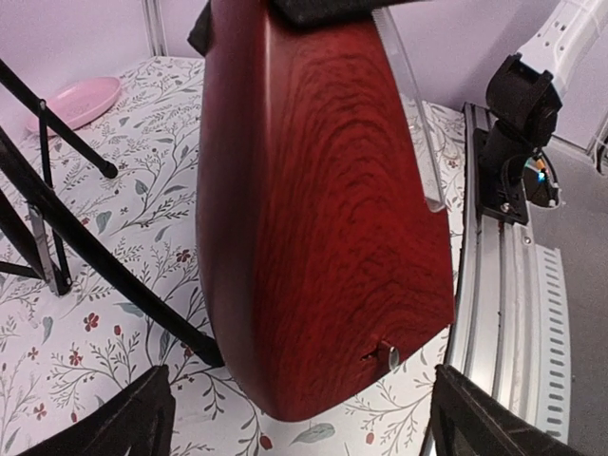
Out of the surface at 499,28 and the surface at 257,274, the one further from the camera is the surface at 499,28.
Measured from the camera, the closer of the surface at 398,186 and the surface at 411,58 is the surface at 398,186.
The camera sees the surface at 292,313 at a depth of 9 cm.
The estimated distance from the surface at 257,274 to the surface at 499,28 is 60 cm.
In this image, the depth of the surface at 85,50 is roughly 52 cm.
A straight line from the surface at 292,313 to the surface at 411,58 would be 58 cm long.
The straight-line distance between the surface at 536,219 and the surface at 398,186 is 34 cm.
